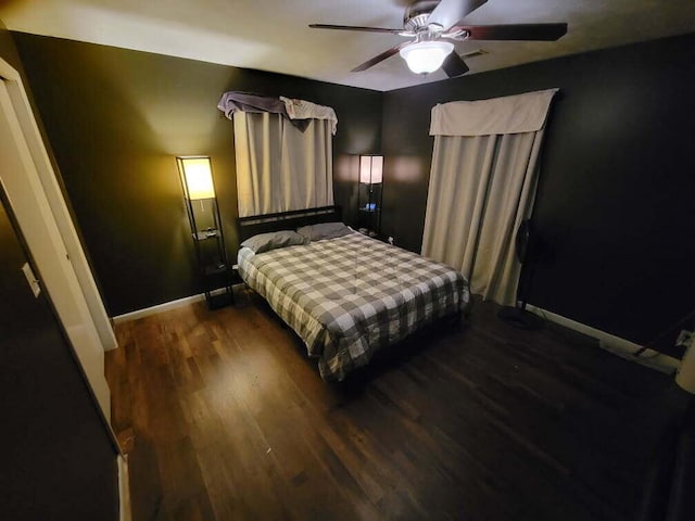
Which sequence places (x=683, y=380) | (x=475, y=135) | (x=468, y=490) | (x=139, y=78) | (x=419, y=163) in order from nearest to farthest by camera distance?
(x=468, y=490) < (x=683, y=380) < (x=139, y=78) < (x=475, y=135) < (x=419, y=163)

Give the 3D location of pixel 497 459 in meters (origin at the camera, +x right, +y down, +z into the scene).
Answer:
(0.86, 1.14, 1.59)

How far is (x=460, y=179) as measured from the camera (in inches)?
133

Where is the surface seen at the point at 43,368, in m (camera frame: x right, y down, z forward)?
(-1.08, 0.38, 0.98)

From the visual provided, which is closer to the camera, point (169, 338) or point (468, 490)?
point (468, 490)

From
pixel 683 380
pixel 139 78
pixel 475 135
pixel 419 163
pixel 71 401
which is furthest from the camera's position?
pixel 419 163

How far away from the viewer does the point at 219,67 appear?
9.05ft

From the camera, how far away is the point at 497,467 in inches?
60.9

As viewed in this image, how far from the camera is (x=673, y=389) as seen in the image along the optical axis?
6.66 feet

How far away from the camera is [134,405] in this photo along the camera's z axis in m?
1.88

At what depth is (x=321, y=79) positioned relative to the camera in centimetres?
334

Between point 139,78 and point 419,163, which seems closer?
point 139,78

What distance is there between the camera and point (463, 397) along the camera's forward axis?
6.50 ft

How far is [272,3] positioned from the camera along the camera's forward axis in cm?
162

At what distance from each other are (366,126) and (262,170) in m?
1.75

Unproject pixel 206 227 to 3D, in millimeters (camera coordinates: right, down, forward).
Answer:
(-1568, -369, 3088)

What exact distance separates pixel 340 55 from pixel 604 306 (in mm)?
3287

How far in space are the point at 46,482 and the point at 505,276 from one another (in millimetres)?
3486

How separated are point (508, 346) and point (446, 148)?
2.37 metres

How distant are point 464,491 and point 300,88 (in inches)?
154

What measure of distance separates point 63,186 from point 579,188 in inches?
174

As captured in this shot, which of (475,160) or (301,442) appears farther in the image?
(475,160)

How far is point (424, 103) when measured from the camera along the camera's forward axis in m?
3.60
